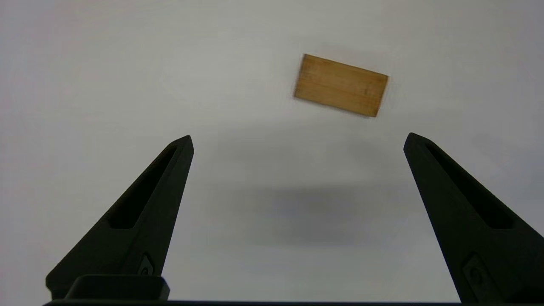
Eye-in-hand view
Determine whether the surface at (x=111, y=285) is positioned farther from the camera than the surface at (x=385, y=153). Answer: no
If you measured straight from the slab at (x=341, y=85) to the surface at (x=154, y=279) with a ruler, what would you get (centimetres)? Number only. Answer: 18.2
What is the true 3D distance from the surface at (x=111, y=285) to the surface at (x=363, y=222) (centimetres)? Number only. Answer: 21.0
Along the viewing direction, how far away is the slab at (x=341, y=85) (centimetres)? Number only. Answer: 20.5
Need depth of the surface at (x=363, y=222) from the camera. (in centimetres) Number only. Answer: 23.4
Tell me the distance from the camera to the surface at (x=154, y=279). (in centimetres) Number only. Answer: 6.2
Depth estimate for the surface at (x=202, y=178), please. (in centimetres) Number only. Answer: 23.3
